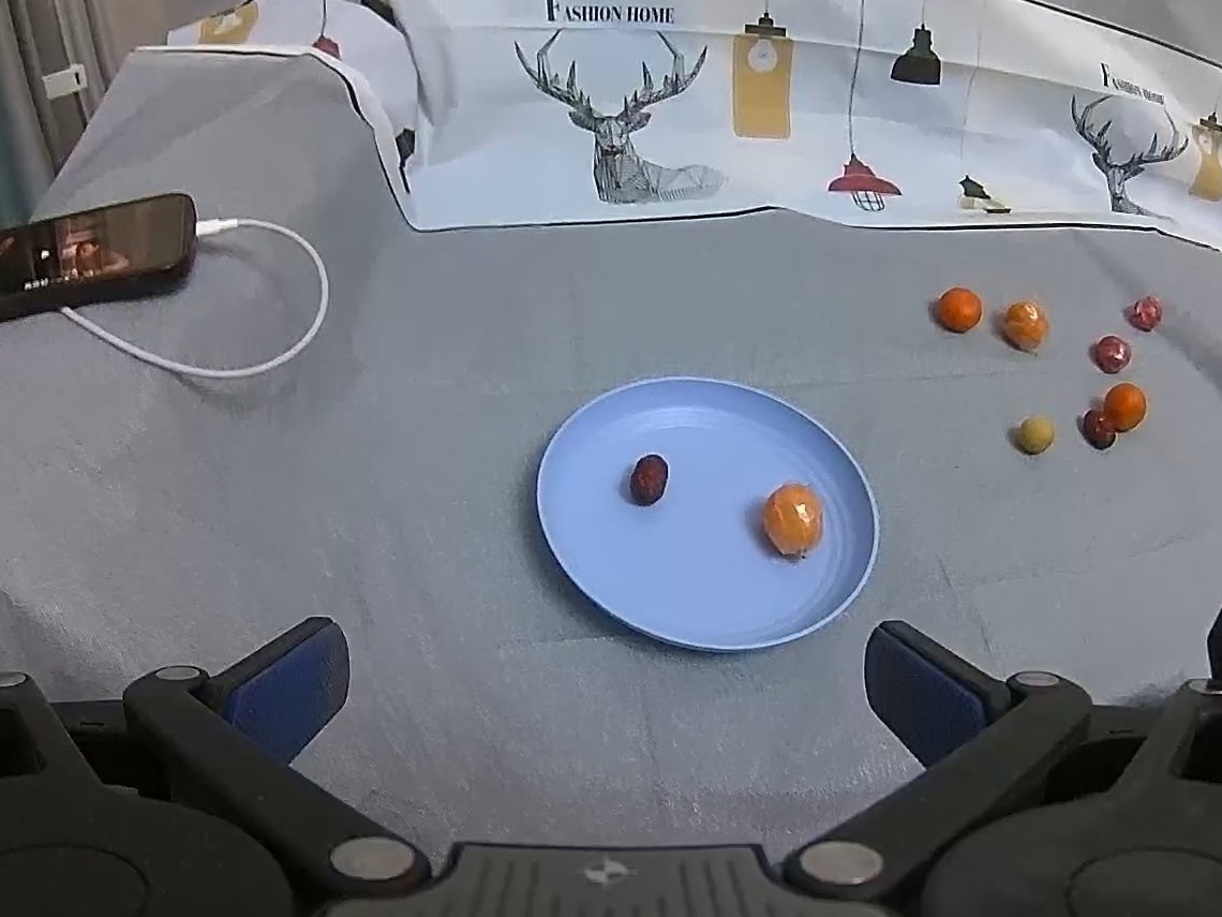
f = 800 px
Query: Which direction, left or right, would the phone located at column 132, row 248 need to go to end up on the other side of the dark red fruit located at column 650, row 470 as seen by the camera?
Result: right
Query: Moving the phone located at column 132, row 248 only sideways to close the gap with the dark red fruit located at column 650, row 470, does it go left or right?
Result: right
